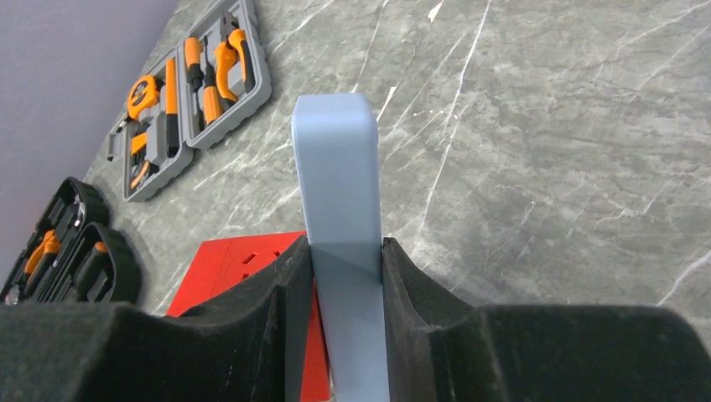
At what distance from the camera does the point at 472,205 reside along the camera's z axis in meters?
0.24

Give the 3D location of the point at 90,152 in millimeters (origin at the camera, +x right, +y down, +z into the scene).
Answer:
(-465, -80, 617)

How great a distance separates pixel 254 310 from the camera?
7.4cm

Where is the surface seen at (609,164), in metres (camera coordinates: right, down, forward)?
(0.138, -0.019, 0.202)

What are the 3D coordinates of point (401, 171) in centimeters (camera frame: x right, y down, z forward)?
(2.9, -2.1, 27.5)

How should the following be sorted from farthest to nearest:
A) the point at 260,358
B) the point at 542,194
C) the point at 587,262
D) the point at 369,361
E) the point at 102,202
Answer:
the point at 102,202
the point at 542,194
the point at 587,262
the point at 369,361
the point at 260,358

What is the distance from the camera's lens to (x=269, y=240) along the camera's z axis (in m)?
0.18

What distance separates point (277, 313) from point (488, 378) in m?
0.06

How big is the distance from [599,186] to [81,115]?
72.0 centimetres

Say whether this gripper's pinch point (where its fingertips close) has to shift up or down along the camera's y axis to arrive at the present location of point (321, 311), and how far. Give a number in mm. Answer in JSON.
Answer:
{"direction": "down", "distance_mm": 26}

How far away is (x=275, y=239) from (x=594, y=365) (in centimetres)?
15.8

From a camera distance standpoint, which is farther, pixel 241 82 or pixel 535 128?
pixel 241 82

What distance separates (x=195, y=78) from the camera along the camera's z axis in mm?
448

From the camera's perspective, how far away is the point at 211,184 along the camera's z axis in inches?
15.75

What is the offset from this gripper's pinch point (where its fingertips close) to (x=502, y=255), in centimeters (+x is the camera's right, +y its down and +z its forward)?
(9.1, 1.5, 7.0)

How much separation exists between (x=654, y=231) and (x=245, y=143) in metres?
0.35

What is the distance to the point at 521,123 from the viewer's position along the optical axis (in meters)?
0.23

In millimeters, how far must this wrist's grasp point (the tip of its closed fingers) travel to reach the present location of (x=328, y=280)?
19

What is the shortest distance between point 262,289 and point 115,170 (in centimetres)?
57.5

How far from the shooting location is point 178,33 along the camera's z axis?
565 millimetres

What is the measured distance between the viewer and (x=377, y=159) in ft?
0.39

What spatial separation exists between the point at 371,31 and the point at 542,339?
34.7cm

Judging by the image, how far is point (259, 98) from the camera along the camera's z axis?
372 mm

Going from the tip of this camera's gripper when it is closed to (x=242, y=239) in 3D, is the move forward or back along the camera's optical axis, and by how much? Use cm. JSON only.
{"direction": "forward", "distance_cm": 2.8}

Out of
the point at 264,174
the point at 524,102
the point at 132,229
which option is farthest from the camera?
the point at 132,229

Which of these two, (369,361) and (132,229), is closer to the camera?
(369,361)

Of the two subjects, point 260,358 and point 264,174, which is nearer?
point 260,358
